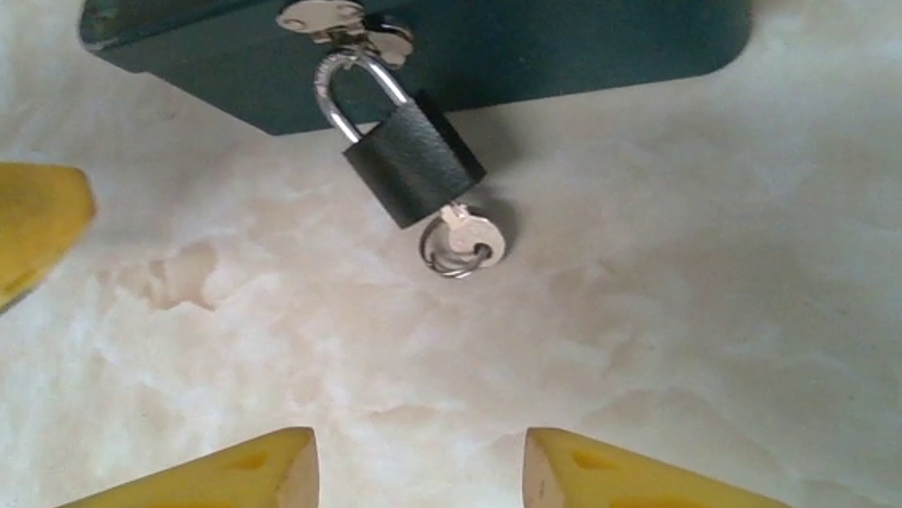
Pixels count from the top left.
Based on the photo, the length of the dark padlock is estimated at 4.8 cm.
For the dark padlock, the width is 2.7 cm.
